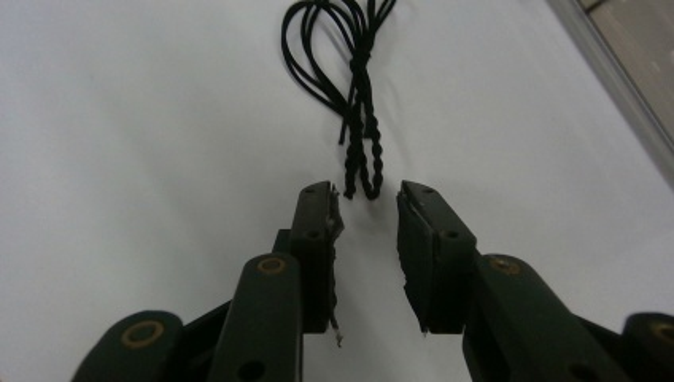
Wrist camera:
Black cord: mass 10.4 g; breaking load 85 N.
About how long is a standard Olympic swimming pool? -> 50 metres
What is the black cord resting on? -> A plain white surface
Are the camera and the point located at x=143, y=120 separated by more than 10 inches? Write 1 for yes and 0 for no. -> 0
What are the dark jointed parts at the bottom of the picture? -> The gripper's two fingers
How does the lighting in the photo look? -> Dim, with soft shadows
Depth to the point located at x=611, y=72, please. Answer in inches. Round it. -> Roughly 5 inches.
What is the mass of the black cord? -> The black cord has a mass of 10.4 g.
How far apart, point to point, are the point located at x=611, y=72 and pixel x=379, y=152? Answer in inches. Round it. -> Roughly 3 inches.
